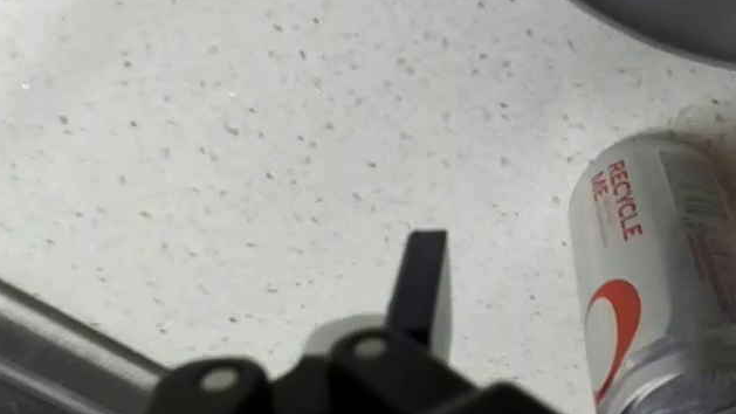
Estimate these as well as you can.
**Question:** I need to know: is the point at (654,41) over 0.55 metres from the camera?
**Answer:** no

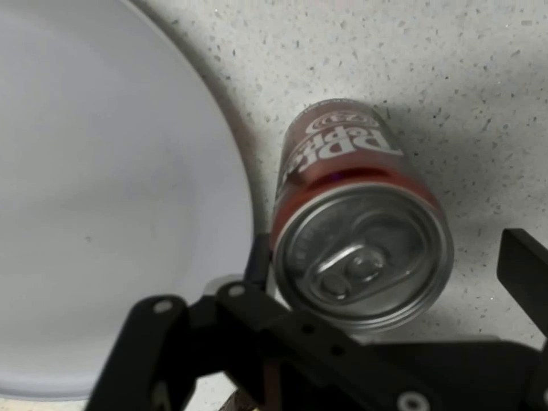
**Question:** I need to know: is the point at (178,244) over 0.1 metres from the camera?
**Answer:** yes

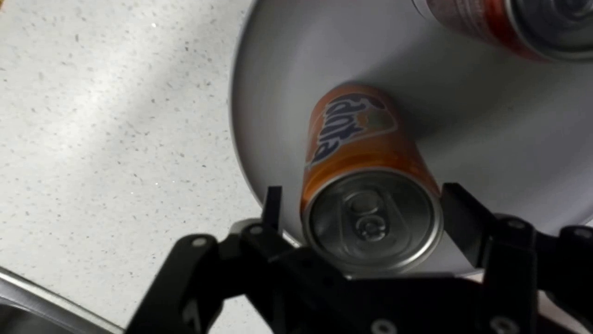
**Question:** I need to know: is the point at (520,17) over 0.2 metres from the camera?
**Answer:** no

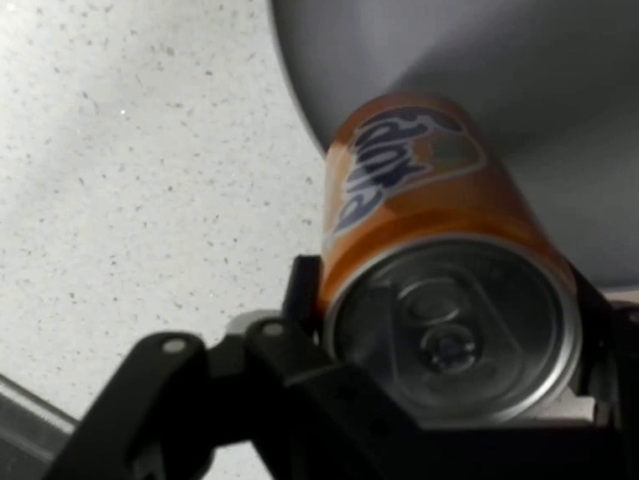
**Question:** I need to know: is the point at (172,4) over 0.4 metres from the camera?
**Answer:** no

